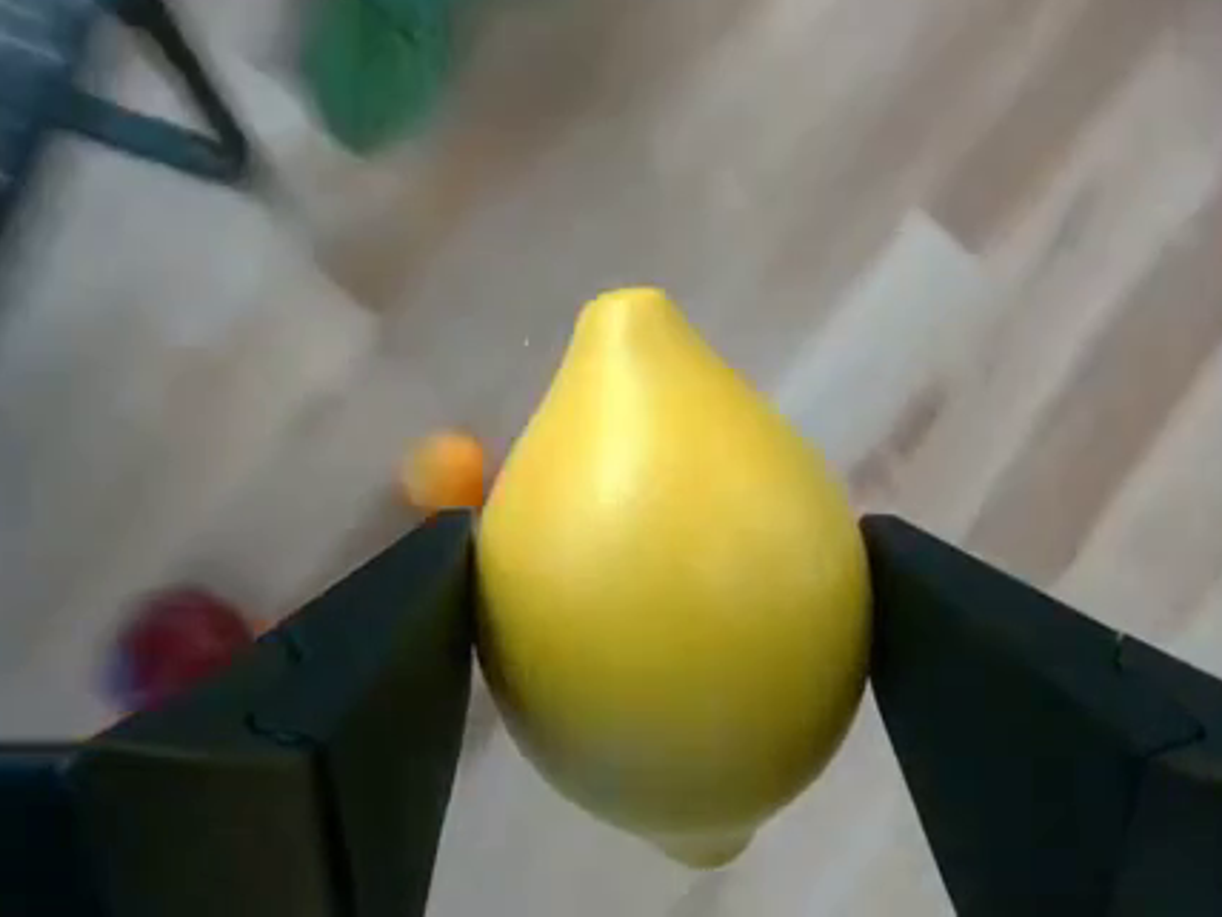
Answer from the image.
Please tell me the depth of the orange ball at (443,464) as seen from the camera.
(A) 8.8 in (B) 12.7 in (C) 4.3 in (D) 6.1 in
(B)
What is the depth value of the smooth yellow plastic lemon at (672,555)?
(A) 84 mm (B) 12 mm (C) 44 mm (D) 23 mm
(A)
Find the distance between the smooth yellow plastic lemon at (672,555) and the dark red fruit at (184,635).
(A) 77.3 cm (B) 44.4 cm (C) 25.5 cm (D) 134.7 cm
(C)
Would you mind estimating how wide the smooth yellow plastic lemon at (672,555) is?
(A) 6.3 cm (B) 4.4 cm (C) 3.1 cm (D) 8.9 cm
(B)
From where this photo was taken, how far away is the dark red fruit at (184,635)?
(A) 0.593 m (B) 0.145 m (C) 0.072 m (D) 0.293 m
(D)
